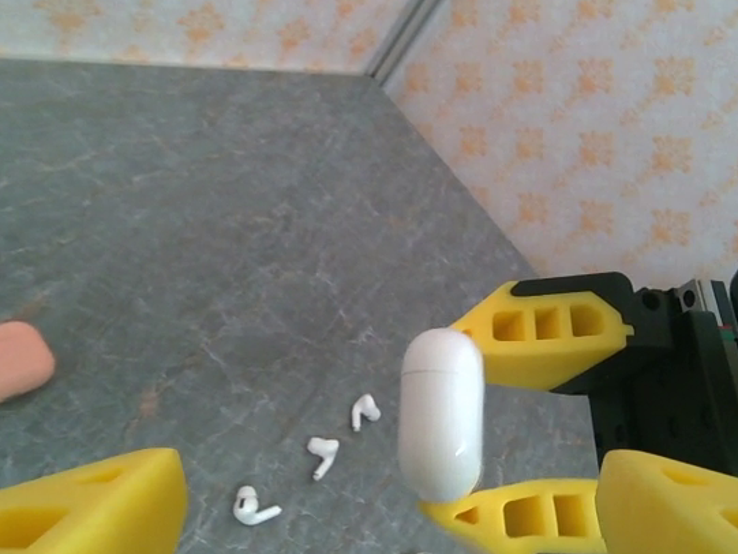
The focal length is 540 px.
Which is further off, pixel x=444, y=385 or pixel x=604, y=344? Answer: pixel x=604, y=344
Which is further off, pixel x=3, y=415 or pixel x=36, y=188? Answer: pixel x=36, y=188
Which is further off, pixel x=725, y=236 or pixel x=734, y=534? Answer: pixel x=725, y=236
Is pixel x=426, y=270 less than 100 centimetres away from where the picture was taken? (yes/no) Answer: Yes
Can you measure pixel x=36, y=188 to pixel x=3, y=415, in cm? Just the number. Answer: 18.3
